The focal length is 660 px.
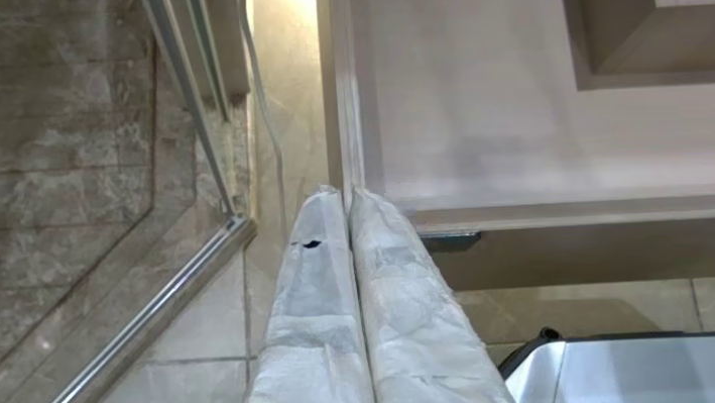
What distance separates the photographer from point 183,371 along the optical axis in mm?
768

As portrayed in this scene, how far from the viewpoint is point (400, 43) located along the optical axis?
64.5cm

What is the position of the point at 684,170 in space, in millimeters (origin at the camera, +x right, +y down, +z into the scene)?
(296, -27, 636)

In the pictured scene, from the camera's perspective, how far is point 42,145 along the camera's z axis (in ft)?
2.718

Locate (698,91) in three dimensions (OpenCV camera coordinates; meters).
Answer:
(0.317, -0.102, 0.660)

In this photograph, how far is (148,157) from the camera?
842 mm

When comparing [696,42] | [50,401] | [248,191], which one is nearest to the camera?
[696,42]

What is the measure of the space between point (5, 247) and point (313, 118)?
0.429 metres

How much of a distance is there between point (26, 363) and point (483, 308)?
0.559 metres

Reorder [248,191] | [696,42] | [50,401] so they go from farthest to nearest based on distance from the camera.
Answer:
[248,191] → [50,401] → [696,42]

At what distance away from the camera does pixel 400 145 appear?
61.6cm

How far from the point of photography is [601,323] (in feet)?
2.767

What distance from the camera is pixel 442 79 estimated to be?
63.8 centimetres

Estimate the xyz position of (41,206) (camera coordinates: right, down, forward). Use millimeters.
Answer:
(-404, 6, 799)

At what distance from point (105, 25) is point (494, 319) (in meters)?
0.652

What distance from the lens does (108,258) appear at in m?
0.788

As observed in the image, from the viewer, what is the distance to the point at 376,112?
60.8 cm

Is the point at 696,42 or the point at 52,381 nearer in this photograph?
the point at 696,42

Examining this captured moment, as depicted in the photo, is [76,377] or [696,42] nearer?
[696,42]

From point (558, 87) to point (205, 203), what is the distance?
42.4 centimetres

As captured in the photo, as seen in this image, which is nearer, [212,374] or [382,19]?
[382,19]

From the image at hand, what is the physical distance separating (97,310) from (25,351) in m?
0.097

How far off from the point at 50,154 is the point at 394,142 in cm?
48.2
